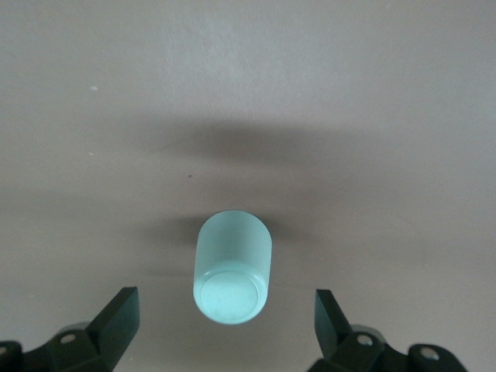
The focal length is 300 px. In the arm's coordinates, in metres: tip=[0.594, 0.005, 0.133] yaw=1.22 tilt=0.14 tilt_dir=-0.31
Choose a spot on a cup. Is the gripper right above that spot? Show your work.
Cup: pixel (233, 264)
Going straight down, the gripper lands at: (235, 224)
Gap right in the picture ≈ -0.001 m
Gap up in the picture ≈ -0.010 m
Picture right, in the arm's axes = (cos(yaw), sin(yaw)) = (cos(1.22), sin(1.22)) = (0.344, 0.939)
Picture up, in the arm's axes = (-sin(yaw), cos(yaw)) = (-0.939, 0.344)
Move = gap right · picture right + gap up · picture up = -0.001 · (0.344, 0.939) + (-0.010) · (-0.939, 0.344) = (0.009, -0.004) m
New position = tip + move = (0.594, 0.005) + (0.009, -0.004) = (0.603, 0.001) m
Distance to move = √(0.009² + (-0.004)²) = 0.010 m
Lined up (within 0.02 m)? 0.010 < 0.02, so yes
